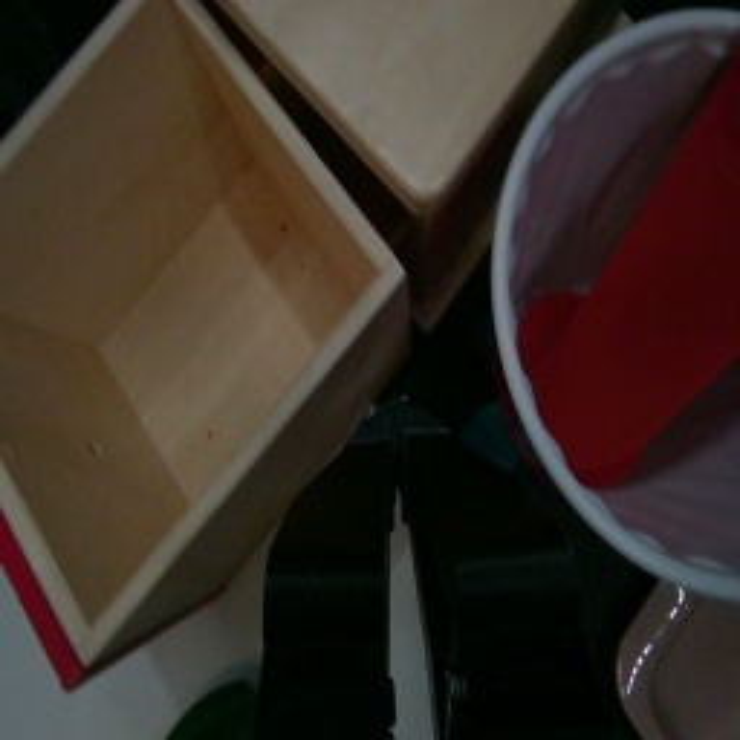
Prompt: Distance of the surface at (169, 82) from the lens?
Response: It's 167 millimetres away.

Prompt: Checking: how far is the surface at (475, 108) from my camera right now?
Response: The depth is 121 millimetres.

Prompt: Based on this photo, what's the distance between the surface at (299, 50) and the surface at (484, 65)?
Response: That's roughly 52 millimetres.

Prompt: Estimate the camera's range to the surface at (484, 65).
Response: Its depth is about 123 millimetres.

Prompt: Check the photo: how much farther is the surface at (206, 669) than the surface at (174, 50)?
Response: It's 29 millimetres farther away.

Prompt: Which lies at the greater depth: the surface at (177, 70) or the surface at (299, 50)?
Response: The surface at (177, 70) lies farther out.

